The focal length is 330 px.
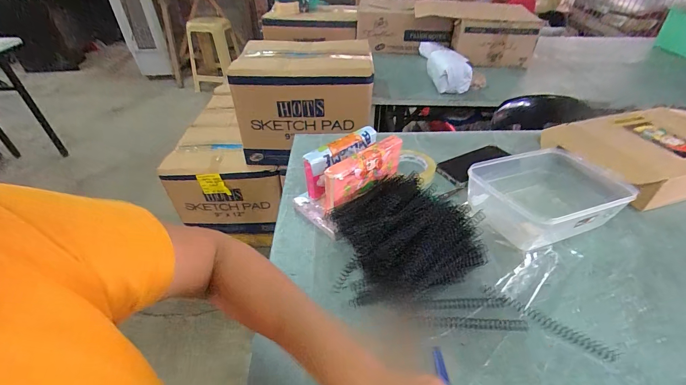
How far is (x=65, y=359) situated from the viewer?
0.177m

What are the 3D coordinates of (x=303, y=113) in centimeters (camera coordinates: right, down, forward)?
(-14.4, -28.7, 119.9)

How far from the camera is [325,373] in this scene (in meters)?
0.259

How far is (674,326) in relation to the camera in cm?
42.0

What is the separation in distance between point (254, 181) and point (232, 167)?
0.355ft

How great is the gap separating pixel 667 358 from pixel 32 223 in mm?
620

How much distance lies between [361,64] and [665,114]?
84.4 centimetres

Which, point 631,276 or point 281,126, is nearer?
point 631,276

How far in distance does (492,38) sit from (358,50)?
704 millimetres

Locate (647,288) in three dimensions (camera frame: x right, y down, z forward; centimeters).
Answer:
(42.9, 13.5, 46.5)

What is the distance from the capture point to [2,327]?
16.1 centimetres

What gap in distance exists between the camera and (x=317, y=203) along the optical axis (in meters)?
0.567

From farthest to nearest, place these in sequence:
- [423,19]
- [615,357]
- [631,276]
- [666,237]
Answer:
[423,19] → [666,237] → [631,276] → [615,357]

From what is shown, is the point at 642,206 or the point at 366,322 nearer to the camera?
the point at 366,322

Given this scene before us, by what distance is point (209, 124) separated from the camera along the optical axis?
173.6 centimetres

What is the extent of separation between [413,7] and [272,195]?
132.2cm

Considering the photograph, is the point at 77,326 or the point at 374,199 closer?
the point at 77,326

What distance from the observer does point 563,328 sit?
41.7 cm

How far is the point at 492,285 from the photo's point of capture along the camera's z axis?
453mm

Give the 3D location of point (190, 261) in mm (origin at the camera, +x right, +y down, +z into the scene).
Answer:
(-146, 66, 315)

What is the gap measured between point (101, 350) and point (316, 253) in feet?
1.091

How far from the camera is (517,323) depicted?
16.58 inches

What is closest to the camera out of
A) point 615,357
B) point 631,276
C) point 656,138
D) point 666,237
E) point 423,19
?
point 615,357
